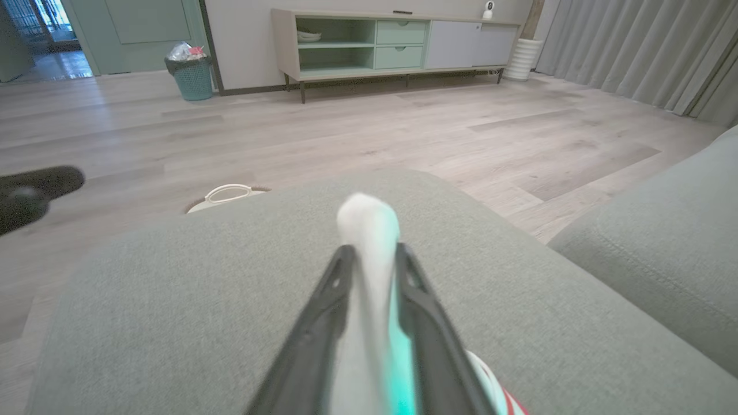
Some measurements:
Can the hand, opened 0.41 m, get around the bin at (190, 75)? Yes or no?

yes

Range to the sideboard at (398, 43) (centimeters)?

195.2 cm

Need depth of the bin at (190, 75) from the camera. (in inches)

66.9 in

